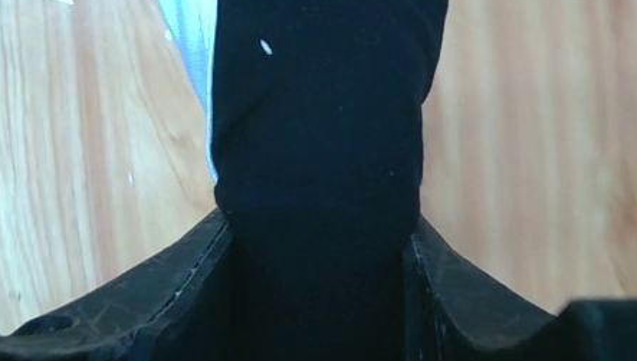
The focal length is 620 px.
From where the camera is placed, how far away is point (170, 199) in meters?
0.260

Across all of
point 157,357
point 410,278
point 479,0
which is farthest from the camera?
point 479,0

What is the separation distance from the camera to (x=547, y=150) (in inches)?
11.21

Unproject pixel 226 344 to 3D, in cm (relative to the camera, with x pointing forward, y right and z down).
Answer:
(11.5, -1.6, 2.9)

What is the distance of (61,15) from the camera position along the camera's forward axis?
0.244 metres

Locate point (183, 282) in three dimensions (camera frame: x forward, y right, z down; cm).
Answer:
(9.4, -2.0, 1.5)

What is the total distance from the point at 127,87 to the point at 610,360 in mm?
243

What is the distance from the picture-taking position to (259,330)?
0.117 m

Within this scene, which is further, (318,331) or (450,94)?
(450,94)

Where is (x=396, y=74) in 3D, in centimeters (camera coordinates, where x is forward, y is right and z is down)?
(12.0, 1.5, -2.1)

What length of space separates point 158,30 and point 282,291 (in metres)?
0.167

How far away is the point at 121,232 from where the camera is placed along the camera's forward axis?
0.259 meters

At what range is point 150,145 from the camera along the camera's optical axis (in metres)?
0.256

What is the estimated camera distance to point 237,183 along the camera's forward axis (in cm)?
11.9

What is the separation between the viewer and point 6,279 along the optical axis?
25.4 centimetres

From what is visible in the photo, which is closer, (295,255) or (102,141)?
(295,255)

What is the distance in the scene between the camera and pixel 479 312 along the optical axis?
0.257ft

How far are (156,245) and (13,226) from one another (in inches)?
2.18

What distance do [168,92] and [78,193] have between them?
0.054m

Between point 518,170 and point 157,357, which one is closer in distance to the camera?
point 157,357

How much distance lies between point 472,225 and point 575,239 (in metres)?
0.054

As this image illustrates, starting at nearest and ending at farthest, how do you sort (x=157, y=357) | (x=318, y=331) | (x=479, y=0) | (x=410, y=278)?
(x=157, y=357)
(x=410, y=278)
(x=318, y=331)
(x=479, y=0)

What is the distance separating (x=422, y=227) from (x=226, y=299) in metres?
0.039
